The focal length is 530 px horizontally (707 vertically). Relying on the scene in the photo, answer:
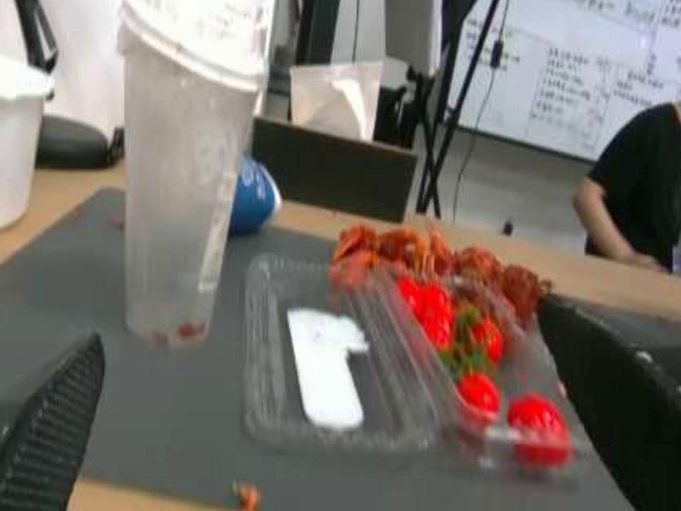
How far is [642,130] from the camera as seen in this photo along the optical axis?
2.06 metres

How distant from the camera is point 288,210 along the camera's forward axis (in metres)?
0.68

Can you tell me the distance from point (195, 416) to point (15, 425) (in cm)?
19.5

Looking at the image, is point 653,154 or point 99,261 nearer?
point 99,261

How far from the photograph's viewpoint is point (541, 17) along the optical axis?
2534 millimetres

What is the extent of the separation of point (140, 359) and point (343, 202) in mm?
471

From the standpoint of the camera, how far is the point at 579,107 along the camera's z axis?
2651 millimetres

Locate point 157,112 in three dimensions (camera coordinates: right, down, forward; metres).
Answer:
(-0.101, -0.059, 0.280)

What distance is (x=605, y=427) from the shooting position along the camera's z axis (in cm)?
10.5

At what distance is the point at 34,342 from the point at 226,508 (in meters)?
0.15

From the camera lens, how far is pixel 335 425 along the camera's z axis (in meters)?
0.29

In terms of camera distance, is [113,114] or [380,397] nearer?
[380,397]

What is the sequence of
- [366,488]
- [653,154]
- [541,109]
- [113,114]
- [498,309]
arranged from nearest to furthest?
1. [366,488]
2. [498,309]
3. [113,114]
4. [653,154]
5. [541,109]

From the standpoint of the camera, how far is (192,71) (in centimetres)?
27.0

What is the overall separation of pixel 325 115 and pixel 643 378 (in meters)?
0.66

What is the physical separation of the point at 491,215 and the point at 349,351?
8.849 feet

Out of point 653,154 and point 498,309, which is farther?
point 653,154

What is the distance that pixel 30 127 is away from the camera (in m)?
0.39

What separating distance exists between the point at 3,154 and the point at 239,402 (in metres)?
0.25

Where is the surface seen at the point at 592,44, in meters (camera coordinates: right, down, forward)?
(1.140, -0.723, 2.585)

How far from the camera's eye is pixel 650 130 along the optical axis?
2.04 metres

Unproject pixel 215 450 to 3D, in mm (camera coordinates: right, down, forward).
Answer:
(-62, 72, 249)

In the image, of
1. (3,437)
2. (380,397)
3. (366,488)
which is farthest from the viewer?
(380,397)
